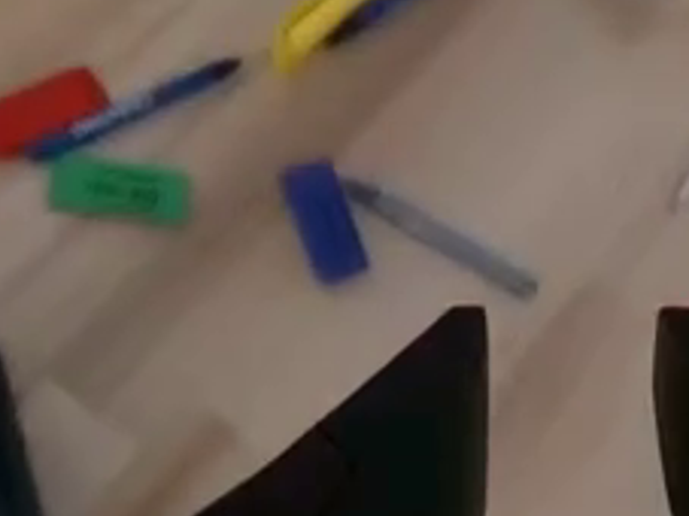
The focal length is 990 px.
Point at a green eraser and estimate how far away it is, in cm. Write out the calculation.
Pixel: (98, 186)
Edges: (49, 181), (190, 198)
Span in the image = √((190 − 49)² + (198 − 181)²) = 142 px
Real span ≈ 5.1 cm
Distance = focal length × real span / span in the image = 990 × 5.1 / 142 = 35.6 cm
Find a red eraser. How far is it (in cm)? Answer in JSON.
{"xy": [50, 104], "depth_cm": 36.6}
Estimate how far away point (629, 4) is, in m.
0.467
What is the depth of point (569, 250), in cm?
41.7
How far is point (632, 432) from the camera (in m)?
0.401
